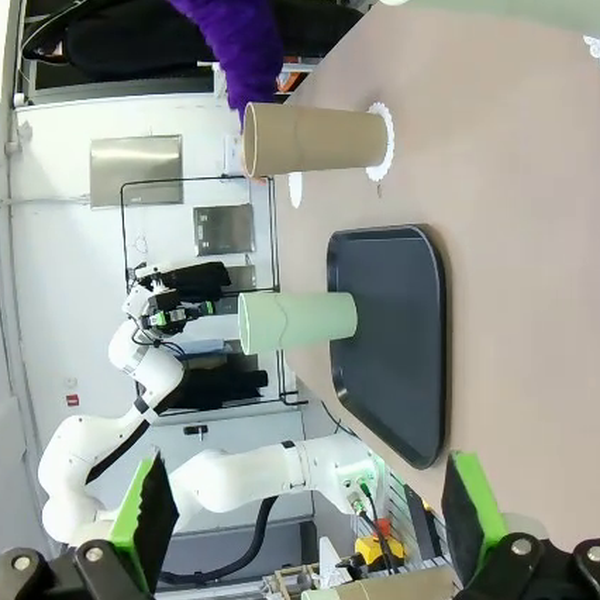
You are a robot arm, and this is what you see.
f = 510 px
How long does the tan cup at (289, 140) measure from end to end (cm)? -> 16.6
